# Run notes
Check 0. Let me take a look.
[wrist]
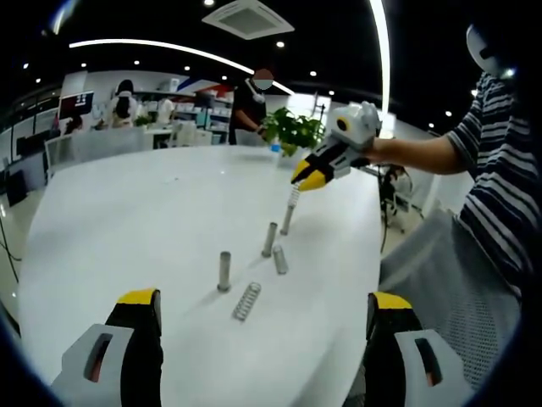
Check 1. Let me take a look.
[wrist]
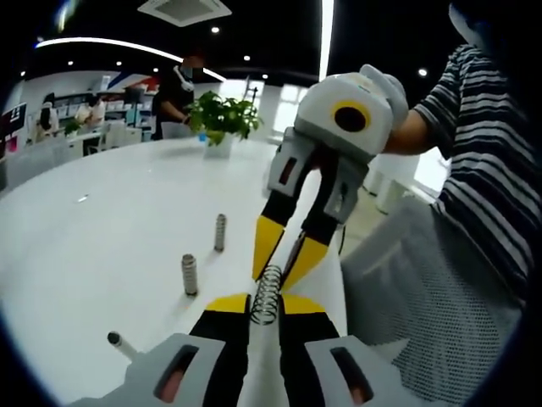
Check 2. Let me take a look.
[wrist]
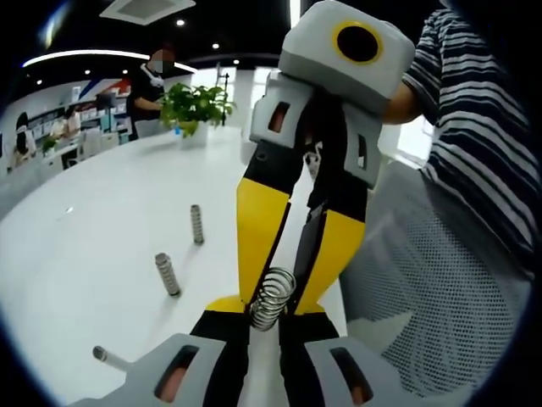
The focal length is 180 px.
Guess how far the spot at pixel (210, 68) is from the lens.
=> approx. 360.1 centimeters
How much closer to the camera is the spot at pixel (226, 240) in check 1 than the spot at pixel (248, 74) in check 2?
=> 342.8 centimeters
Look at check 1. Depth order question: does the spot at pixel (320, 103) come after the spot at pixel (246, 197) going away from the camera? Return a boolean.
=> false
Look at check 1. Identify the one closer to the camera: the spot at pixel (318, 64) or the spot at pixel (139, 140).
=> the spot at pixel (139, 140)
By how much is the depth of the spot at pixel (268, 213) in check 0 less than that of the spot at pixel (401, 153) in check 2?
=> 237.1 centimeters
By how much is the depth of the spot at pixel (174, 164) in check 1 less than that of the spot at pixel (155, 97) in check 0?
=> 256.5 centimeters
